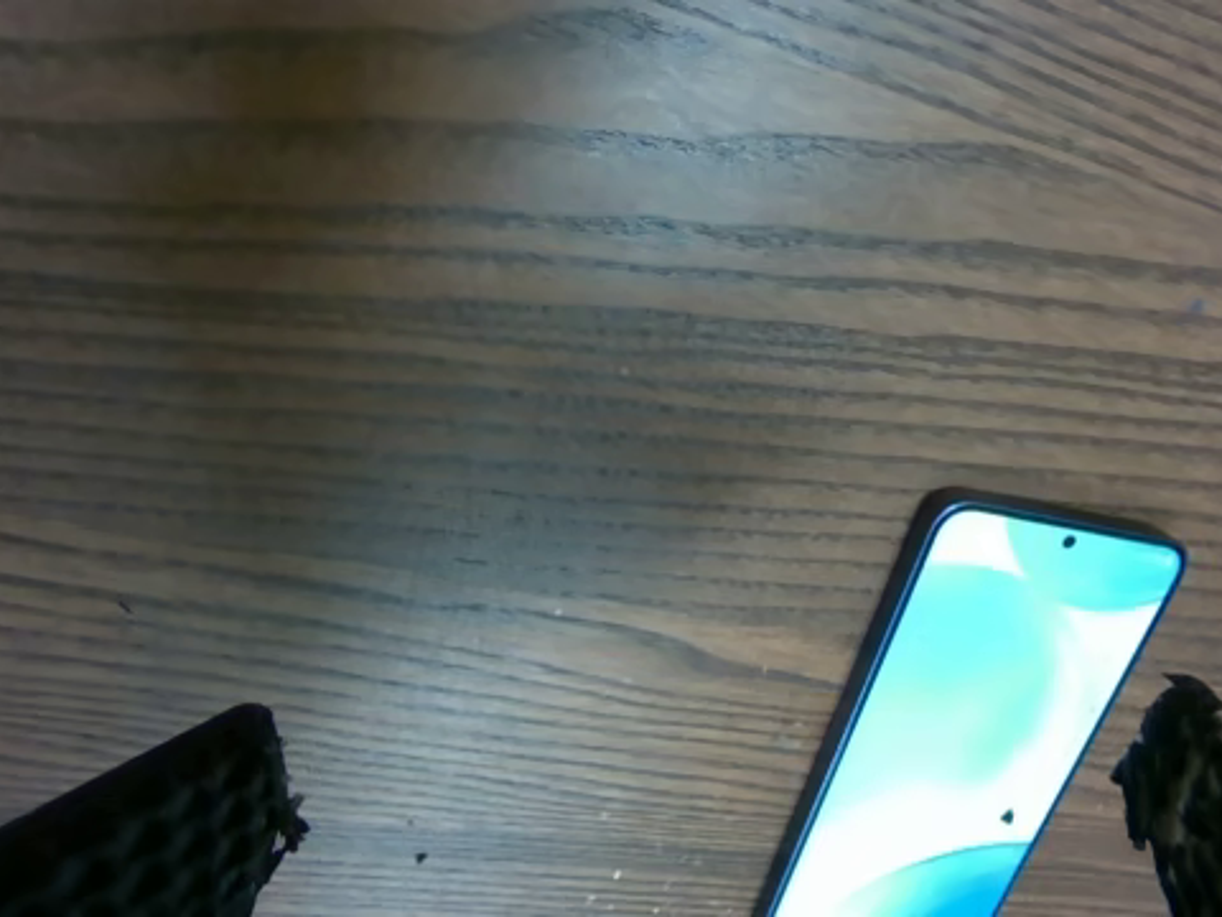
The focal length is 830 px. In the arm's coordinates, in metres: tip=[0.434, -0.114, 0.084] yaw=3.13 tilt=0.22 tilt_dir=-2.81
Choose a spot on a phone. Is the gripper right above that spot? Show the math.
Phone: at (1029, 587)
Going straight down, the gripper lands at: (595, 463)
Error right in the picture ~ 0.105 m
Error up in the picture ~ -0.037 m
Picture right, in the arm's axes = (cos(yaw), sin(yaw)) = (cos(3.13), sin(3.13)) = (-1.000, 0.012)
Picture up, in the arm's axes = (-sin(yaw), cos(yaw)) = (-0.012, -1.000)
Move = error right * picture right + error up * picture up = 0.105 * (-1.000, 0.012) + (-0.037) * (-0.012, -1.000) = (-0.105, 0.038) m
New position = tip + move = (0.434, -0.114) + (-0.105, 0.038) = (0.329, -0.076) m
Distance to move = sqrt((-0.105)**2 + 0.038**2) = 0.112 m
Lined up (within 0.02 m)? 0.112 >= 0.02, so no
